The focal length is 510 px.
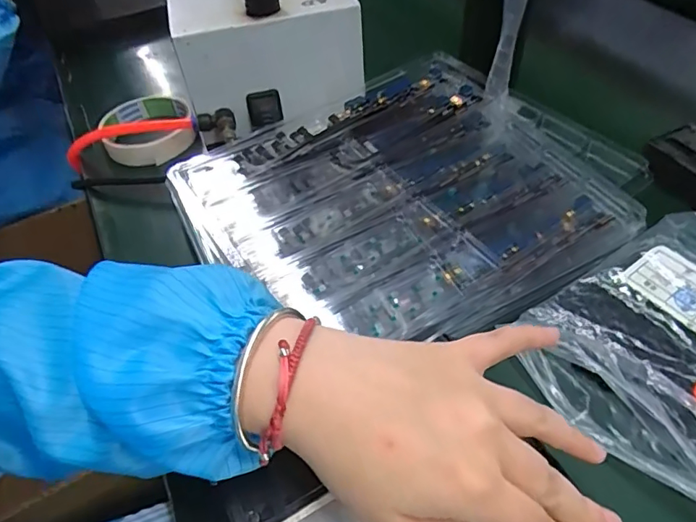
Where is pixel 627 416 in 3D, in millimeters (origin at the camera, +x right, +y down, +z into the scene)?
(151, 84, 276)

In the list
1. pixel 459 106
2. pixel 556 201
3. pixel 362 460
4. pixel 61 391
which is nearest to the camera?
pixel 362 460

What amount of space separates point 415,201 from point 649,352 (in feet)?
0.550

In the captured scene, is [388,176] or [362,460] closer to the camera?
[362,460]

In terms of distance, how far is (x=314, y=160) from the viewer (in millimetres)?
387

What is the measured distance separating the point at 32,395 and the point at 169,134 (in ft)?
0.950

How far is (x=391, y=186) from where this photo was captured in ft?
1.209

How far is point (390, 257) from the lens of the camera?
32.9cm

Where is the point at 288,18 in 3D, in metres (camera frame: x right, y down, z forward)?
(-0.046, -0.185, 0.390)

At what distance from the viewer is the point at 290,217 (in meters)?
0.355

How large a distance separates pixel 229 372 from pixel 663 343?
24.6 centimetres

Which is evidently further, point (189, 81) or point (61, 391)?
point (189, 81)

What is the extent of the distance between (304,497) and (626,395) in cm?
16.7

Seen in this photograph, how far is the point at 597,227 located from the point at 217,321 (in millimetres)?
247

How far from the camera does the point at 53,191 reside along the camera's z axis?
68.5 cm

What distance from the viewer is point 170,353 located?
8.10 inches

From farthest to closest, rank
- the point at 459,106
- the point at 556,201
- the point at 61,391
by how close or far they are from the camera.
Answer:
1. the point at 459,106
2. the point at 556,201
3. the point at 61,391

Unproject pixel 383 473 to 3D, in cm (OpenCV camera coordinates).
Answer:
(1.3, 7.9, 18.9)

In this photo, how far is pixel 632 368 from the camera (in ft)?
0.897

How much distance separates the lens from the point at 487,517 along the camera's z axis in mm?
192

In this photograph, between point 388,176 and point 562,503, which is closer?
point 562,503

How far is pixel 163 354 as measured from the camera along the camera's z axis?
0.205 meters
